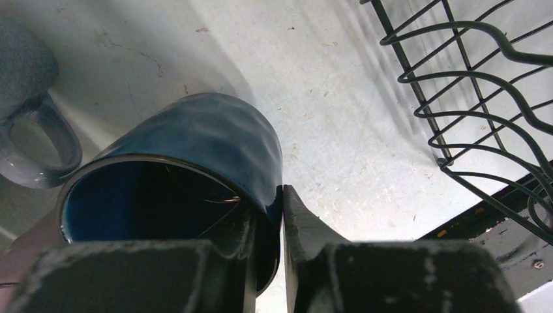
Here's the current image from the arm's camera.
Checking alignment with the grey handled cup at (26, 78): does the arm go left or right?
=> left
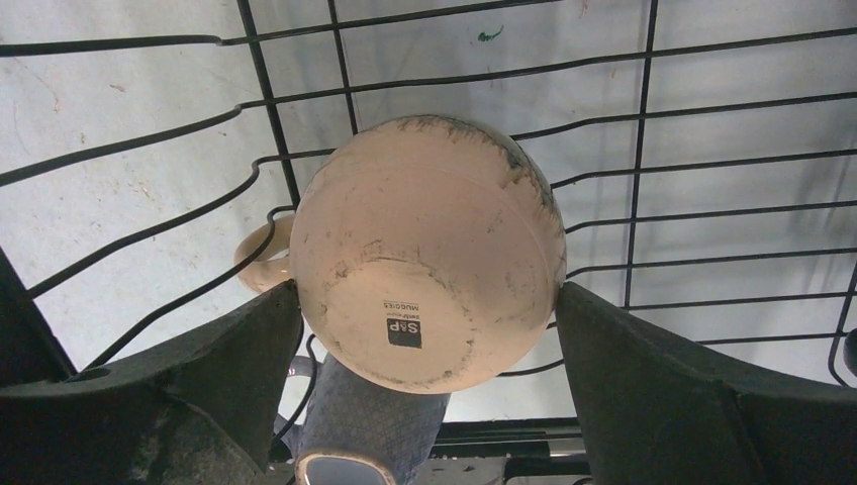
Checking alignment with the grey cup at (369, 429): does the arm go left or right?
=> left
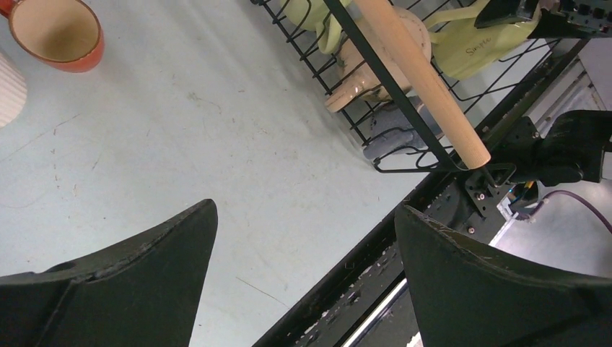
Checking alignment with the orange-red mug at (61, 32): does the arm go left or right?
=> left
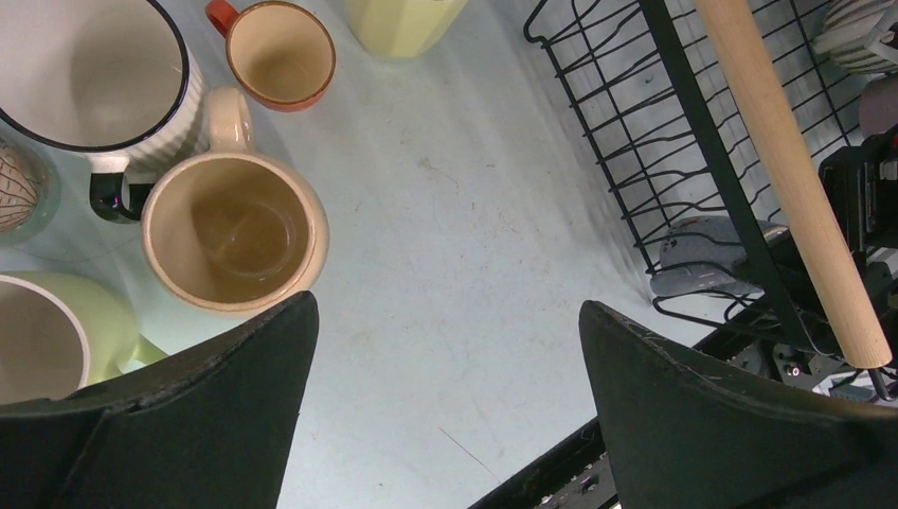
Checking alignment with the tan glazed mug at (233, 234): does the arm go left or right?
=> left
